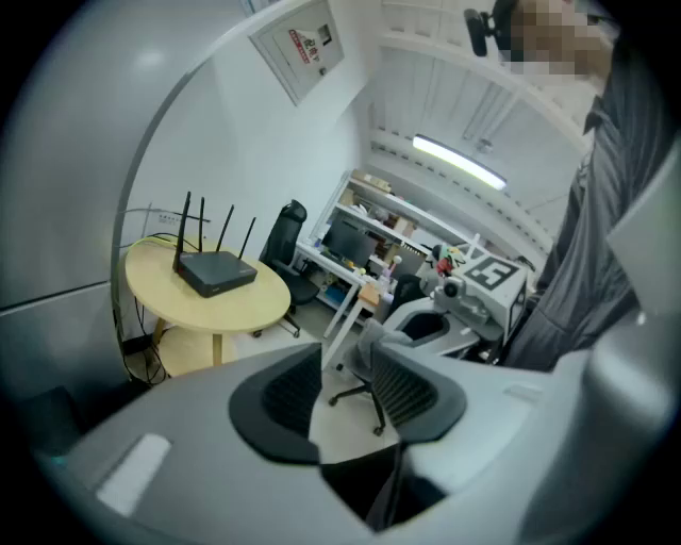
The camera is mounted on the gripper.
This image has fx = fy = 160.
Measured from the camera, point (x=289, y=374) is 0.064 metres away.
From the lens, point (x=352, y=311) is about 1.112 metres away.
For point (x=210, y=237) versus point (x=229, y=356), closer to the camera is point (x=210, y=237).
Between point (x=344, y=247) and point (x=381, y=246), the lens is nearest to point (x=344, y=247).
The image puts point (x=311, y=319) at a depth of 1.866 metres.
